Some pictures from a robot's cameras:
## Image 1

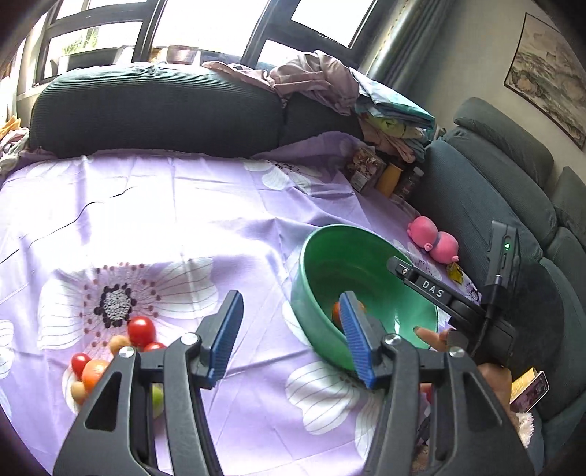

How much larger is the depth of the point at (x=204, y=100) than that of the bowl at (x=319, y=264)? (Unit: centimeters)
11.5
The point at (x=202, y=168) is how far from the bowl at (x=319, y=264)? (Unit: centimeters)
30.7
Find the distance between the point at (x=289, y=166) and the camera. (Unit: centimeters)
55.4
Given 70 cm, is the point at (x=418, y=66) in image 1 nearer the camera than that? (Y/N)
N
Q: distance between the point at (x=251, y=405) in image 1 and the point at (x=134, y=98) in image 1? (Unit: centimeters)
59.2
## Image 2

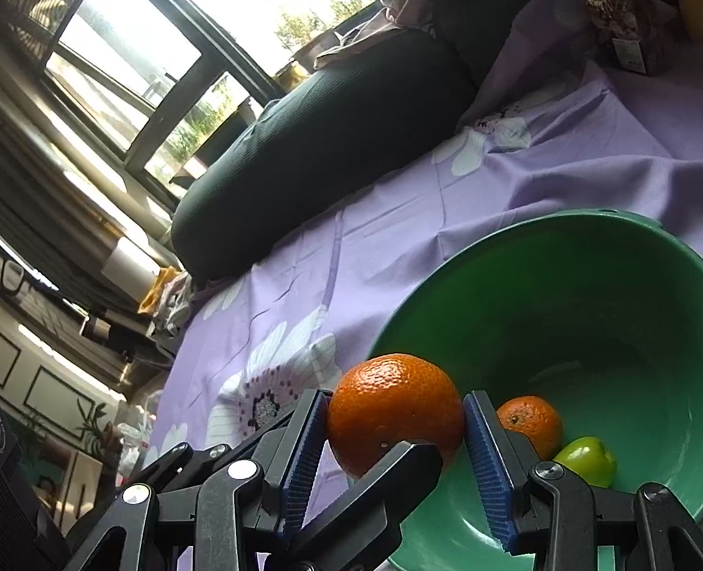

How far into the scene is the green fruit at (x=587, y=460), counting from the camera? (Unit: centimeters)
13.5
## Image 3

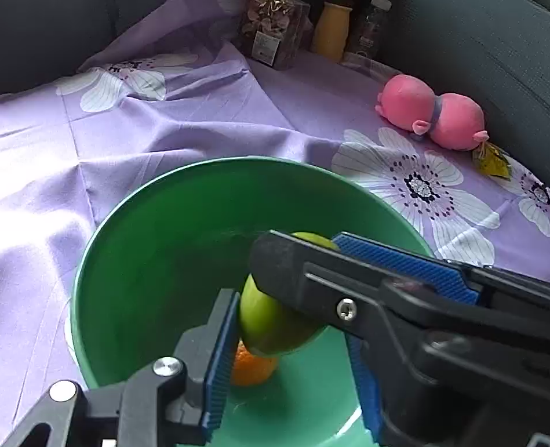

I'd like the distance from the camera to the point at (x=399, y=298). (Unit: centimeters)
6.1
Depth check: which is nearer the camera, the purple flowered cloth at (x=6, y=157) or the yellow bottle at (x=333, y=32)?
purple flowered cloth
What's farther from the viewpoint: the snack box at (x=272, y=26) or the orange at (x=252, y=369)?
snack box
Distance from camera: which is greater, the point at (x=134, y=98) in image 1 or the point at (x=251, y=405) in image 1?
point at (x=134, y=98) in image 1
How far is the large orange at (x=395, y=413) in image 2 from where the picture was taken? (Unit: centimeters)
9.9
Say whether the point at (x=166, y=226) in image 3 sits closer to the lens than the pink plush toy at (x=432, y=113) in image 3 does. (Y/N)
Y
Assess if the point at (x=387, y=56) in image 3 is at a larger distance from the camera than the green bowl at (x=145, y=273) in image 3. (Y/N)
Y
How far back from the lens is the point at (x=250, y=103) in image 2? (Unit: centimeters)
124.7
